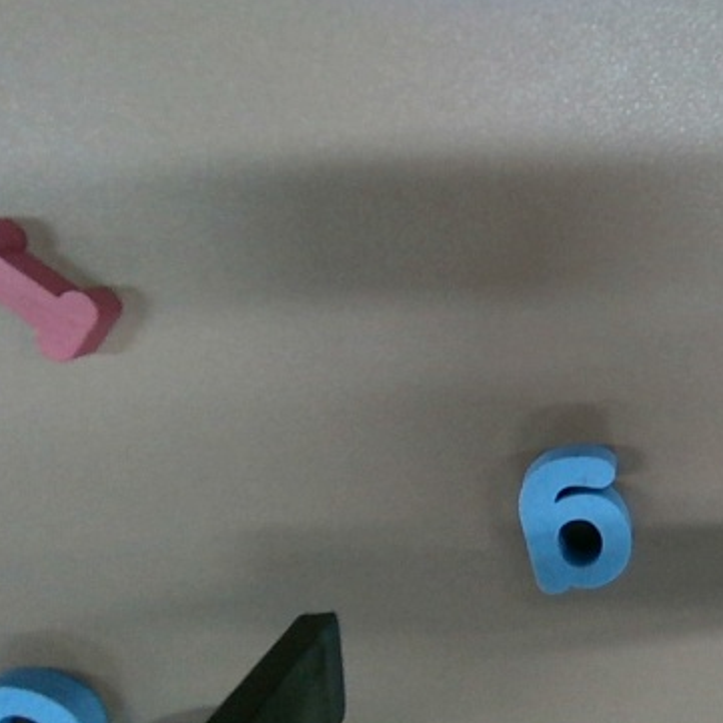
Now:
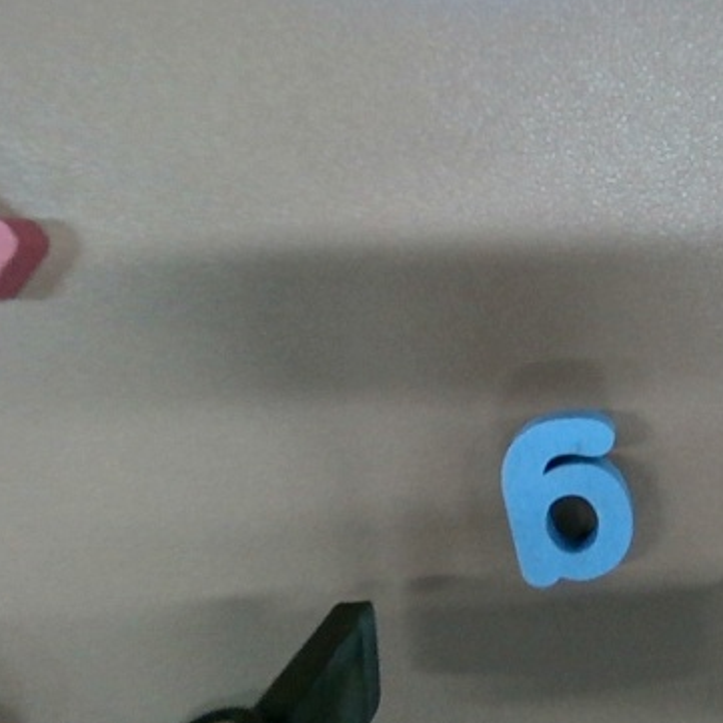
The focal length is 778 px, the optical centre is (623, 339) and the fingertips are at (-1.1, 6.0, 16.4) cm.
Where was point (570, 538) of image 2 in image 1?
[578, 554]
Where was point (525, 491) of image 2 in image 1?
[539, 517]
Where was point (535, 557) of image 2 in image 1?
[548, 570]
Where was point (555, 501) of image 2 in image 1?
[565, 525]
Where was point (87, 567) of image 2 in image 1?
[166, 571]
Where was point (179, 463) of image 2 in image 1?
[241, 487]
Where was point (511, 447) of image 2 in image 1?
[526, 480]
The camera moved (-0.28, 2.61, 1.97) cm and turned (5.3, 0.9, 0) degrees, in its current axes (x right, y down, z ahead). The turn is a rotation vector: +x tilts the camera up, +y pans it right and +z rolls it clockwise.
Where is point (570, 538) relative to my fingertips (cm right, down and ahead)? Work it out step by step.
Match in image 1: (578, 554)
Lens distortion: small
Without the rotation = (578, 554) rotated by (-5.3, -0.9, 0) degrees = (564, 634)
Shift in y = 634 - 538 = 96 px
Pixels from centre = 634 - 339 = 295 px
Depth = (focal length * move down - pixels from centre * move ahead) / shift = (778 * 2.61 - 295 * 1.97) / 96 = (2030.58 - 581.15) / 96 = 1449.43 / 96 = 15.1 cm
Right of the camera = (x - centre x) * depth / focal length = (570 - 623) * 15.1 / 778 = -1.0 cm
Down from the camera = (y - centre y) * depth / focal length = (538 - 339) * 15.1 / 778 = 3.9 cm
From the fingertips = (right, down, depth) - fingertips = (-1.0, 3.9, 15.1) - (-1.1, 6.0, 16.4) = (0.1, -2.1, -1.3) cm
Between the fingers? no
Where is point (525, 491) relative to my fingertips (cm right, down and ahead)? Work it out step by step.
Match in image 1: (539, 517)
Lens distortion: small
Without the rotation = (539, 517) rotated by (-5.3, -0.9, 0) degrees = (524, 595)
Shift in y = 595 - 491 = 104 px
Pixels from centre = 595 - 339 = 256 px
Depth = (focal length * move down - pixels from centre * move ahead) / shift = (778 * 2.61 - 256 * 1.97) / 104 = (2030.58 - 504.32) / 104 = 1526.26 / 104 = 14.7 cm
Right of the camera = (x - centre x) * depth / focal length = (525 - 623) * 14.7 / 778 = -1.9 cm
Down from the camera = (y - centre y) * depth / focal length = (491 - 339) * 14.7 / 778 = 2.9 cm
From the fingertips = (right, down, depth) - fingertips = (-1.9, 2.9, 14.7) - (-1.1, 6.0, 16.4) = (-0.8, -3.1, -1.7) cm
Between the fingers? no
